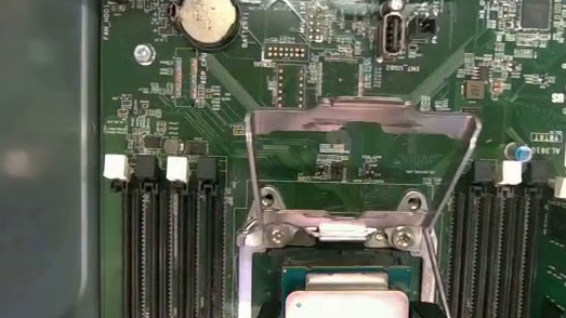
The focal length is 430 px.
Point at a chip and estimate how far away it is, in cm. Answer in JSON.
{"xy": [535, 15], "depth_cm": 16.5}
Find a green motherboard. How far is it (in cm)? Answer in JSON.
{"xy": [554, 250], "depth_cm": 15.6}
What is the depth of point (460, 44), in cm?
16.5
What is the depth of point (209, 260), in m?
0.163
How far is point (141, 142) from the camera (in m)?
0.161
